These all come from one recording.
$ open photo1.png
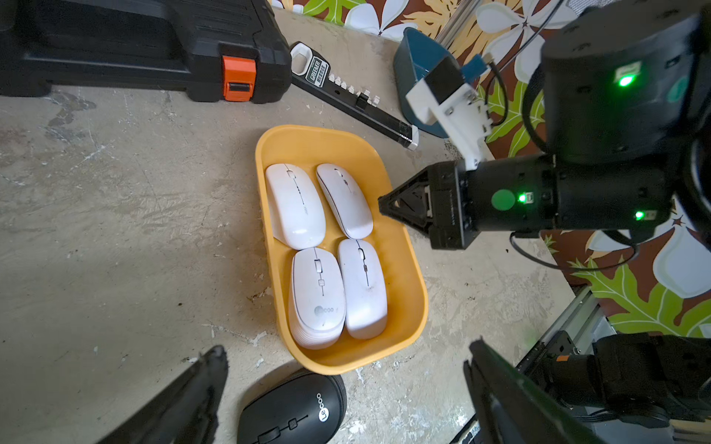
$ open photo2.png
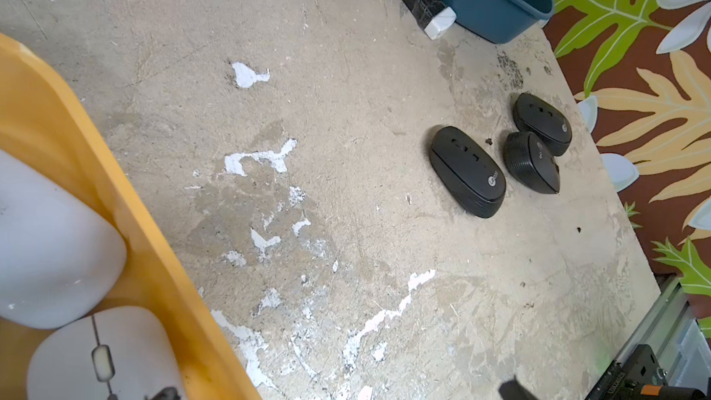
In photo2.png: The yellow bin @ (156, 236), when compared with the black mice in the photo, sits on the left.
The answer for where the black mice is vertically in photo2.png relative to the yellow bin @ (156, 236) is up.
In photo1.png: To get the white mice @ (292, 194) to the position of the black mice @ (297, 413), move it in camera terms 1in to the right, 7in down and 3in back.
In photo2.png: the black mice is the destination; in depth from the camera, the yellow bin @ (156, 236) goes farther
